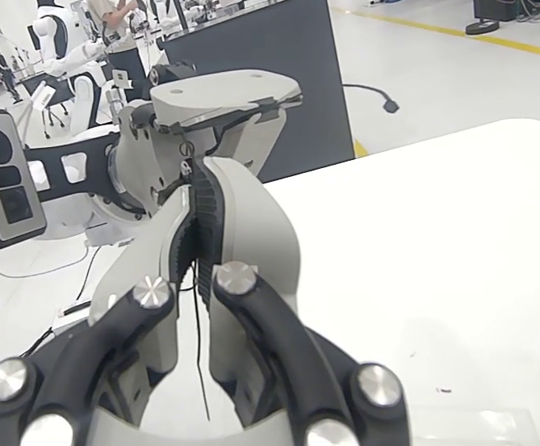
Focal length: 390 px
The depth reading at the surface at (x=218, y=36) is 1.64 m.
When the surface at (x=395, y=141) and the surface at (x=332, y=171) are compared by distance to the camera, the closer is the surface at (x=332, y=171).
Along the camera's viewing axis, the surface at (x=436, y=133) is 2.28 m out.
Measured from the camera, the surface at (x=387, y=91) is 2.98 m away.
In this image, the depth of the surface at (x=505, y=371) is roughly 0.41 m.
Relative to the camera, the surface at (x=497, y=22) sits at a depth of 3.50 m.
